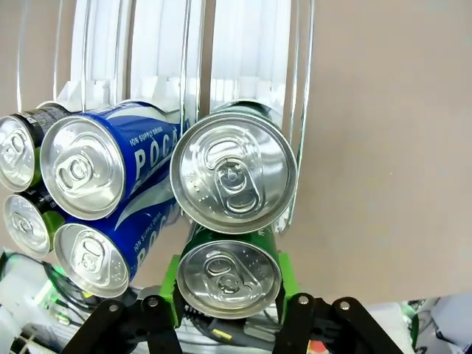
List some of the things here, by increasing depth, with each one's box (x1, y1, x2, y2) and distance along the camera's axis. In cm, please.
- blue drink can: [40, 102, 180, 221], 10.8 cm
- blue drink can: [54, 164, 180, 298], 12.4 cm

